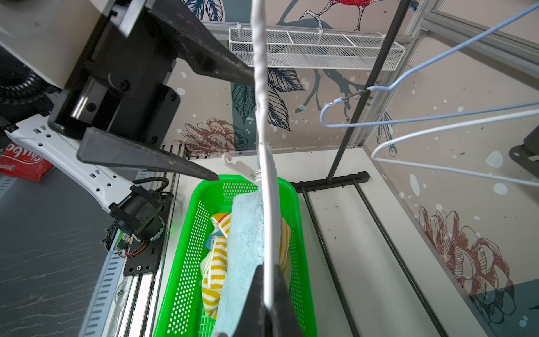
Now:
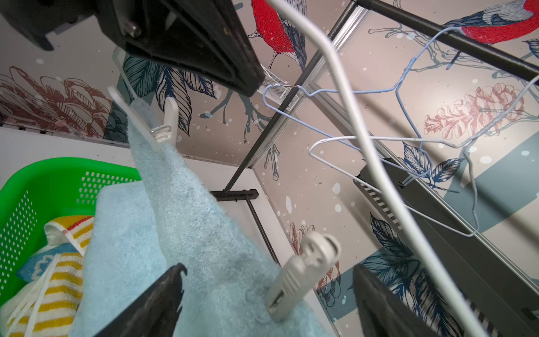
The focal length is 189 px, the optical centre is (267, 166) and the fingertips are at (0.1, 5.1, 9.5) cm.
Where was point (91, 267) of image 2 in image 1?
[228, 249]
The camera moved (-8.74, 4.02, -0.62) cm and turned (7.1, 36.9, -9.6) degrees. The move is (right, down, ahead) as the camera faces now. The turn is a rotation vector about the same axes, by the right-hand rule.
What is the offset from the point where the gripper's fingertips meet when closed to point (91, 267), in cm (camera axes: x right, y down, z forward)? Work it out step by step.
Same point in image 1: (228, 249)
Lens distortion: small
Corrected for the turn = (228, 249) rotated by (-7.1, -36.9, 9.6) degrees = (8, 309)
Shift in x = 8 − 91 = -83 px
Pixels from centre = 8 − 267 = -259 px
Depth = (focal length × move right − pixels from centre × move ahead) / shift = (189 × (-8.74) − (-259) × (-0.62)) / (-83) = (-1651.86 − 160.58) / (-83) = -1812.44 / (-83) = 21.8 cm
Right of the camera ≈ -20.4 cm
Down from the camera ≈ 10.9 cm
From the fingertips = (right, down, depth) − fingertips = (-20.4, 10.9, 21.8) − (0.1, 5.1, 9.5) = (-20.5, 5.8, 12.3) cm
Between the fingers? no
